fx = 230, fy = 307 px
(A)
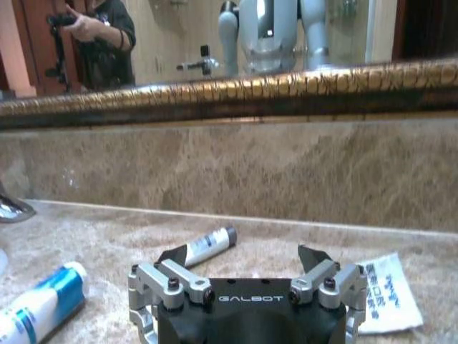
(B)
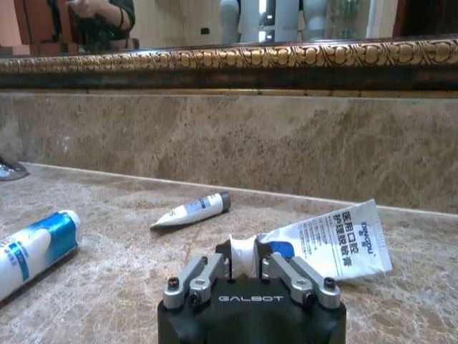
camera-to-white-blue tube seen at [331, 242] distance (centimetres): 23.6
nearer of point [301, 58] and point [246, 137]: point [301, 58]
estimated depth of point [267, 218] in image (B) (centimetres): 33.2
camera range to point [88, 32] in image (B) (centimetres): 131.1
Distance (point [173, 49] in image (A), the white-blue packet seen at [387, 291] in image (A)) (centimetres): 281.2
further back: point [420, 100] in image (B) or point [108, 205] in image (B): point [108, 205] in image (B)
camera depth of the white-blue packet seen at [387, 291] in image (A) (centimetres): 22.3
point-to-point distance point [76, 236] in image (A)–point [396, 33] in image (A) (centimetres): 154.8
